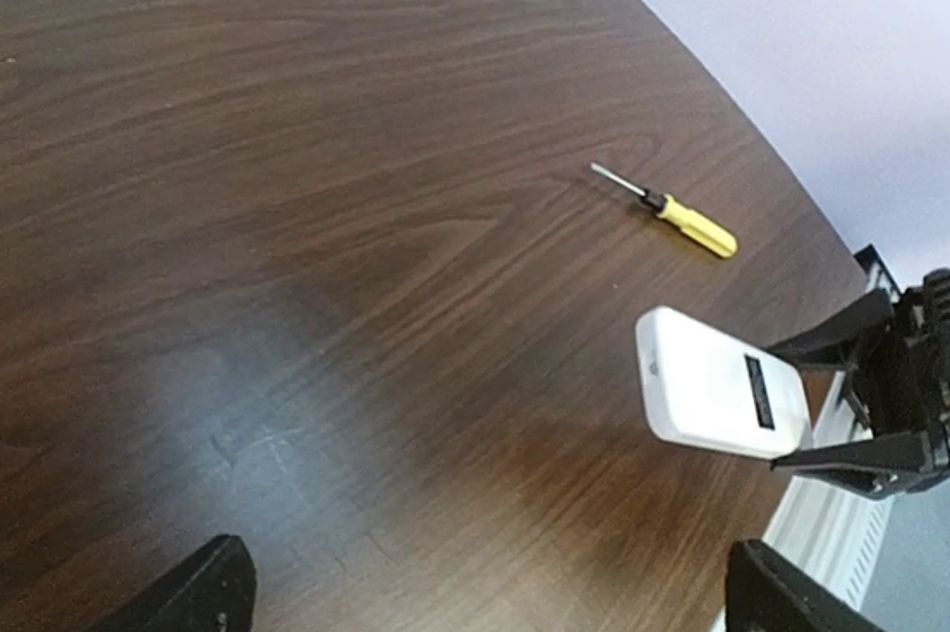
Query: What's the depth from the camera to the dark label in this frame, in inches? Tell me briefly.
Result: I'd say 9.7 inches.
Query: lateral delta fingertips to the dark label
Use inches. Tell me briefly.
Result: About 5.0 inches right.
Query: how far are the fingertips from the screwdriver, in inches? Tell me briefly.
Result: About 14.7 inches.
